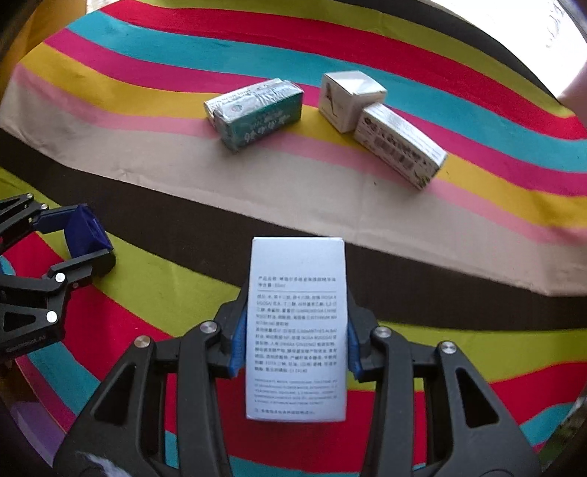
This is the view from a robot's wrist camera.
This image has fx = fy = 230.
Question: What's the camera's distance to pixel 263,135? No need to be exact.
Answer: 6 in

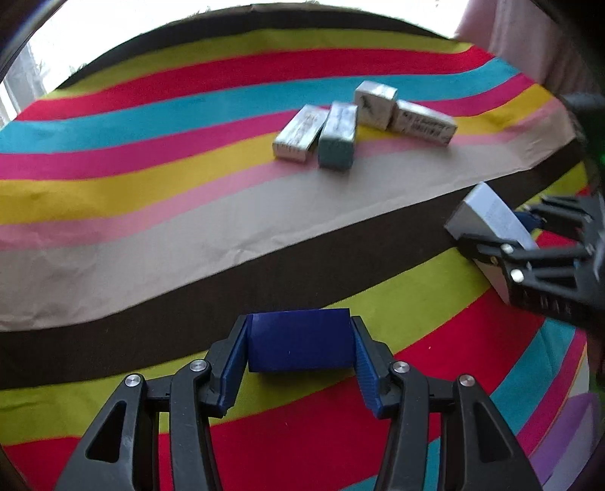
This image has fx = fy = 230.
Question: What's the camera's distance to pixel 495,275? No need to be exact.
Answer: 4 in

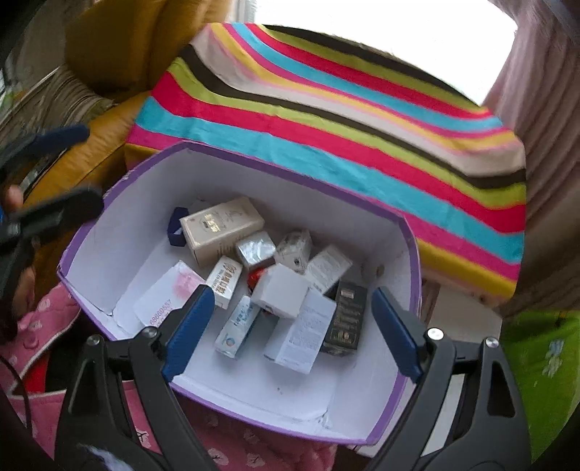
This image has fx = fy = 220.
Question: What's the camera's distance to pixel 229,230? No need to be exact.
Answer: 10 in

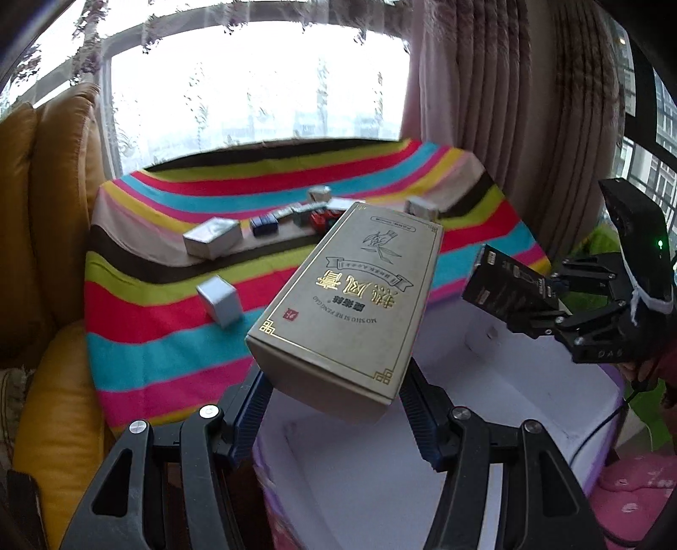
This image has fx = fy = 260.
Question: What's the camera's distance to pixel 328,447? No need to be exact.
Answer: 8 in

